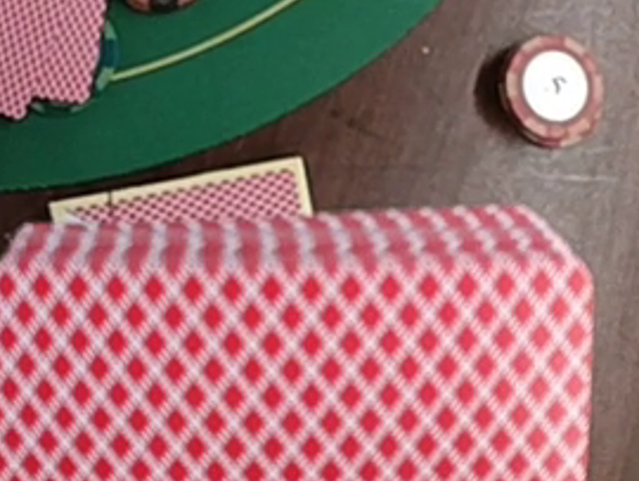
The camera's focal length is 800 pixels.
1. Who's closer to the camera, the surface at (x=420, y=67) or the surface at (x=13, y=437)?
surface at (x=13, y=437)
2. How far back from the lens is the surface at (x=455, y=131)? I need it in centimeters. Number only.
30.0
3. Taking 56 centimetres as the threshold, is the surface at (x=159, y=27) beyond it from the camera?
Nope
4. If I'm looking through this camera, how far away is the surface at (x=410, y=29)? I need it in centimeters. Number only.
29.7
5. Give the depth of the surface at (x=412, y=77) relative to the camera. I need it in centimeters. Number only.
29.8
